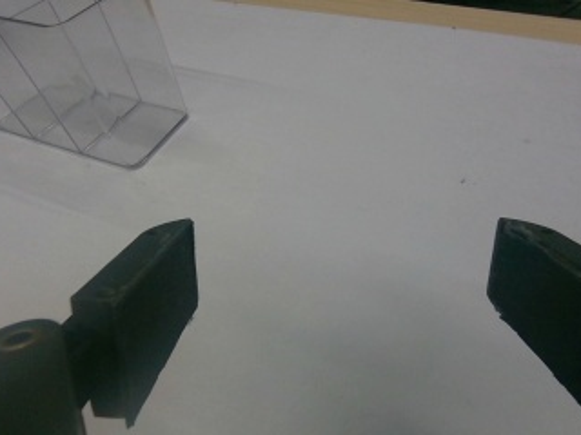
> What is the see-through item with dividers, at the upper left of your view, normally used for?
It is normally used for storing small items and keeping them sorted in separate compartments.
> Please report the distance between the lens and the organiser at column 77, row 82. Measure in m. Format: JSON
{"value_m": 0.203}
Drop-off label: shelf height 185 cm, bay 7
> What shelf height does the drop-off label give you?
185 cm
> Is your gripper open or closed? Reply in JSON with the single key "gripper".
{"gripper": "open"}
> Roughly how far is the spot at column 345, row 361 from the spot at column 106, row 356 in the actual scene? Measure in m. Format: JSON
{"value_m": 0.109}
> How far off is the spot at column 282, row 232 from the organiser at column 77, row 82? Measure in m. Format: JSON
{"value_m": 0.129}
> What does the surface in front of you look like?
It is a flat, white surface with a light wood-coloured strip along its far edge.
